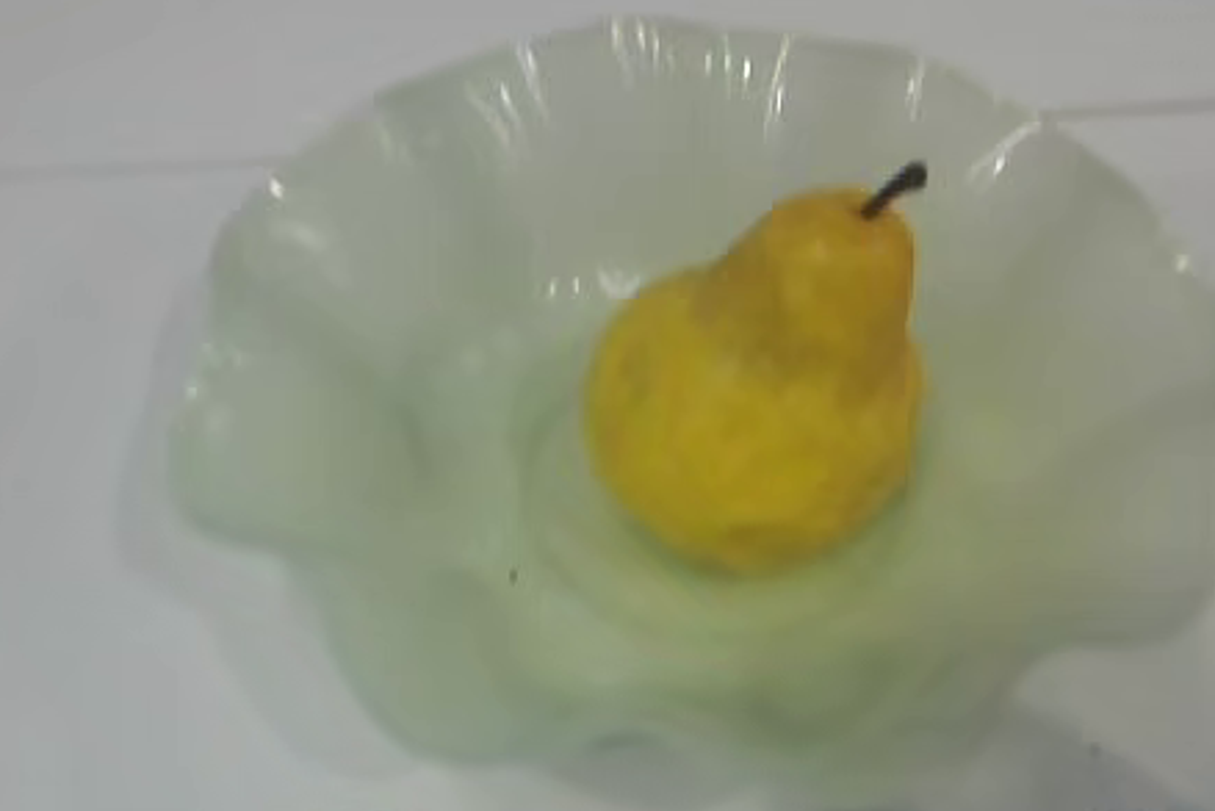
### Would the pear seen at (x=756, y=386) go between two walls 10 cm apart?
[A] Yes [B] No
A

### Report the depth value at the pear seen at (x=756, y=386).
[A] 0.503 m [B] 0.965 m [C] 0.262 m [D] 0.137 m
C

